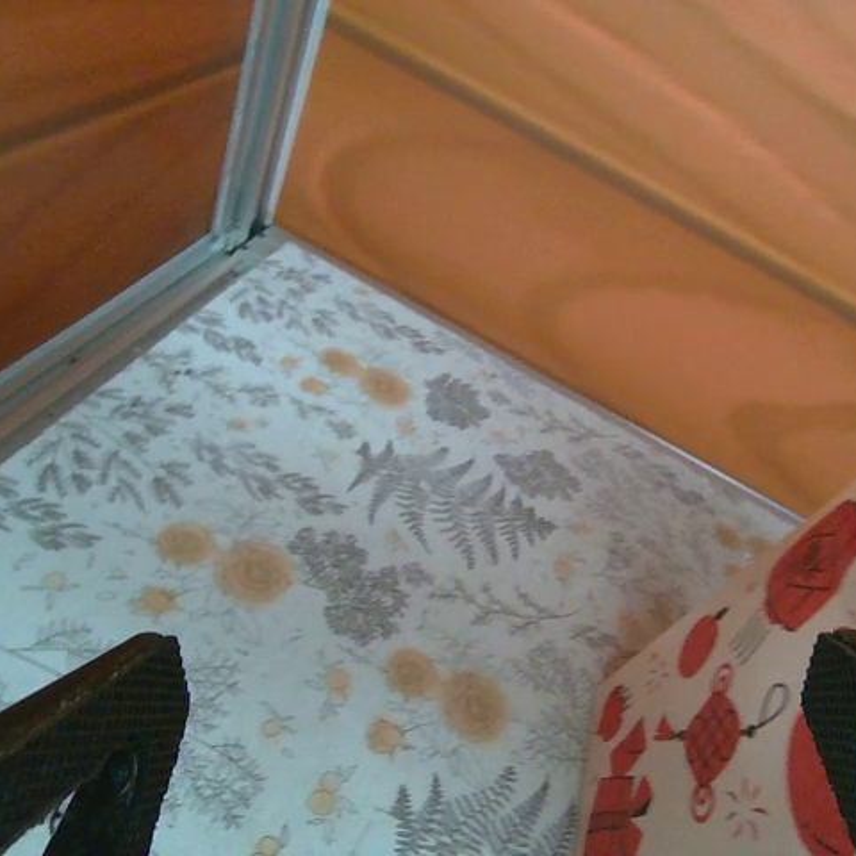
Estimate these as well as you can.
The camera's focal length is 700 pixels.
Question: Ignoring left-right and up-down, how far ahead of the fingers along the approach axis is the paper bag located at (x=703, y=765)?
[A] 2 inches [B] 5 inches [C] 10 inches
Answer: B

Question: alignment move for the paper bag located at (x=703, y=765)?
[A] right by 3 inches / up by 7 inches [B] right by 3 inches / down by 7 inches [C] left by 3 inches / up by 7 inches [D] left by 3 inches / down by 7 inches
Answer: B

